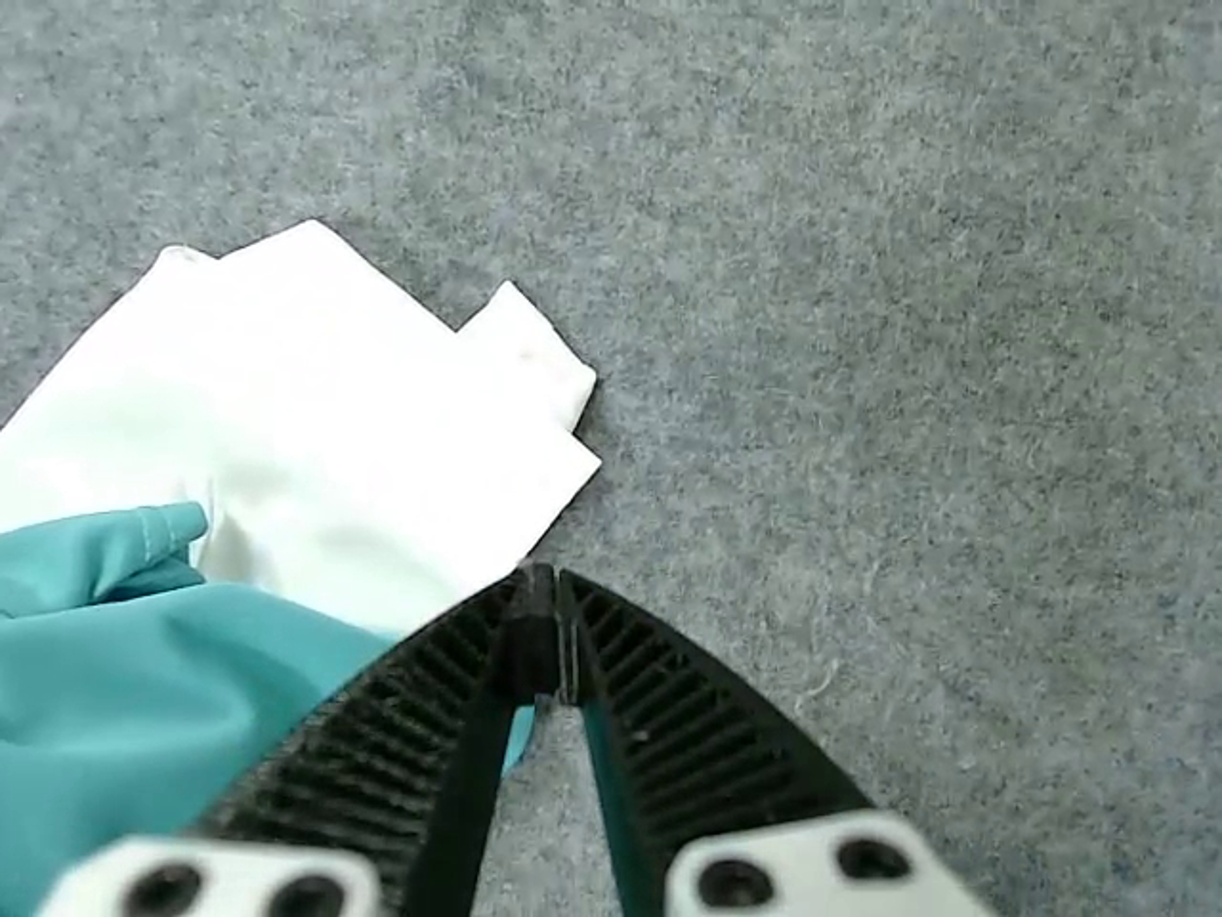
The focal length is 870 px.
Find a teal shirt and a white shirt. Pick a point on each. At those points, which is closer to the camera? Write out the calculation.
Teal shirt: at (136, 707), depth: about 17.4 cm
White shirt: at (323, 421), depth: about 23.4 cm
Comparison: 17.4 < 23.4
Answer: teal shirt
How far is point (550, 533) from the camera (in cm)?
24.7
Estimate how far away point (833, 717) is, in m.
0.248
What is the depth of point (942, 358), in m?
0.246
